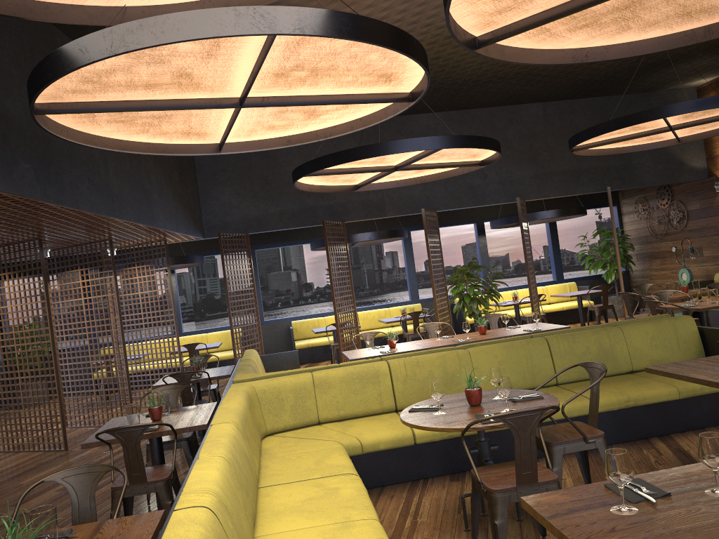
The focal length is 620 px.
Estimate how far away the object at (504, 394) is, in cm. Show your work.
Opposite edges: (502, 376), (506, 412)
True size ≈ 22.0 cm
Size in pixels = √((506 − 502)² + (412 − 376)²) = 36 px
Depth = focal length × true size / size in pixels = 620 × 22.0 / 36 = 378.9 cm
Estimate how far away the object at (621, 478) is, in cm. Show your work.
Opposite edges: (616, 448), (624, 515)
True size ≈ 23.5 cm
Size in pixels = √((624 − 616)² + (515 − 448)²) = 67 px
Depth = focal length × true size / size in pixels = 620 × 23.5 / 67 = 217.5 cm
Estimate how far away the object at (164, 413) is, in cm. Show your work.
Opposite edges: (148, 409), (178, 409)
True size ≈ 25.2 cm
Size in pixels = 178 − 148 = 30 px
Depth = focal length × true size / size in pixels = 620 × 25.2 / 30 = 520.8 cm
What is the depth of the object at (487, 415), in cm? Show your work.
Opposite edges: (475, 415), (500, 422)
True size ≈ 15.2 cm
Size in pixels = √((500 − 475)² + (422 − 415)²) = 26 px
Depth = focal length × true size / size in pixels = 620 × 15.2 / 26 = 362.5 cm
